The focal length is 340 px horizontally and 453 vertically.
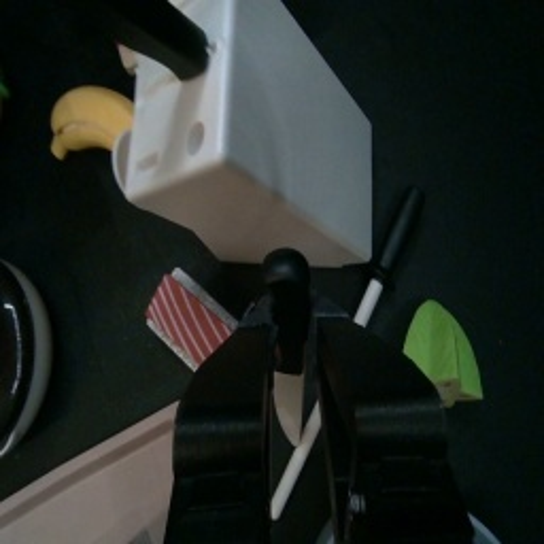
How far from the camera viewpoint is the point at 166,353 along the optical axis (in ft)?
0.739

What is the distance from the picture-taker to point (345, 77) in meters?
0.228
